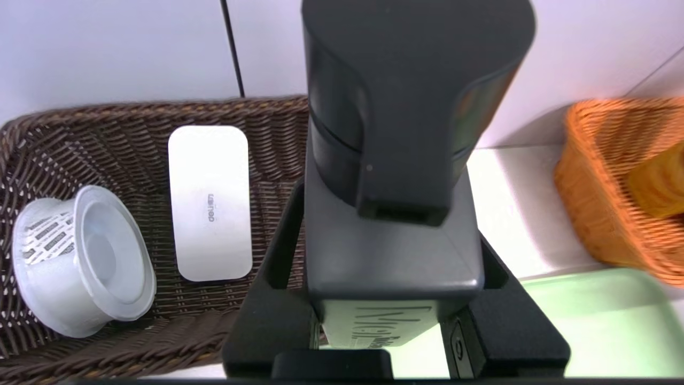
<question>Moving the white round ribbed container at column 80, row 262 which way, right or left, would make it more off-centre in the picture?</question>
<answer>left</answer>
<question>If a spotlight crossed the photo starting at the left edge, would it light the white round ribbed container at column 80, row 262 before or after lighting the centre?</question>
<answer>before</answer>
